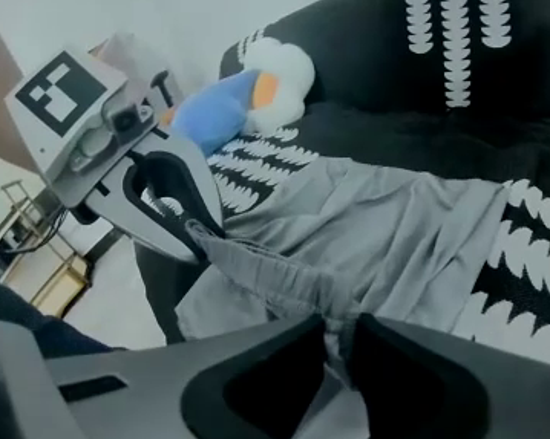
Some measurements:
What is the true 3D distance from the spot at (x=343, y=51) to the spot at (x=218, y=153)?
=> around 39.0 cm
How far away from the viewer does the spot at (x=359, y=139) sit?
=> around 36.9 cm
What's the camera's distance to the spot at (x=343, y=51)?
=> around 42.7 cm
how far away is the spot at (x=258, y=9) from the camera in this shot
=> around 64.8 cm
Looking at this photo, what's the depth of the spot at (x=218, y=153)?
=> around 59.2 cm
